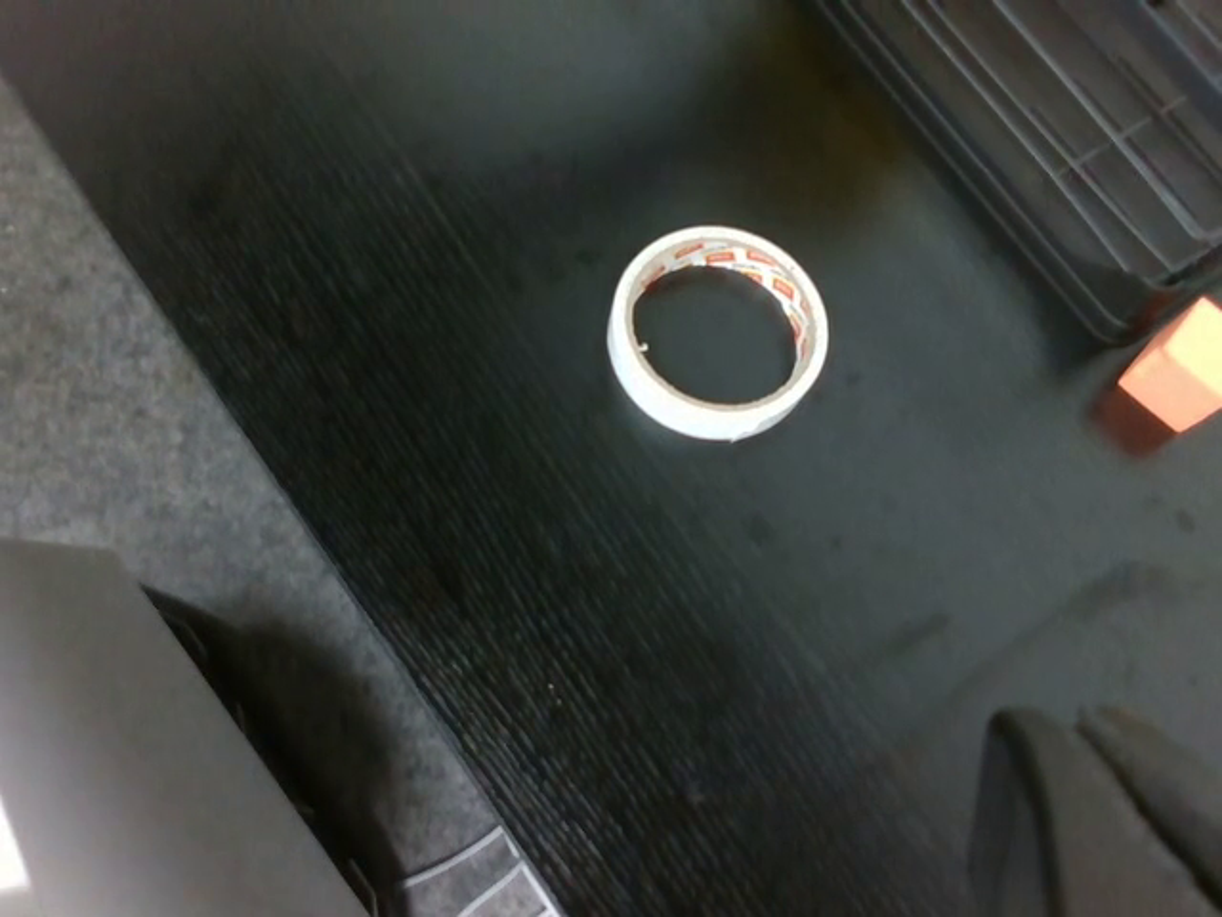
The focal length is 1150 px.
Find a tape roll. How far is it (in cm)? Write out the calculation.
Location: (701, 247)
Edge pixels: (638, 255), (792, 409)
Size in pixels = sqrt((792 - 638)^2 + (409 - 255)^2) = 218 px
True size: about 9.4 cm
Depth = focal length * true size / size in pixels = 1150 * 9.4 / 218 = 49.6 cm
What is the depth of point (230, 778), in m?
0.84
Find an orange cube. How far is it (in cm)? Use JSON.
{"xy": [1173, 381], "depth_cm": 50.5}
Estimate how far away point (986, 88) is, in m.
0.54
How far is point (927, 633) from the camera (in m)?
0.48
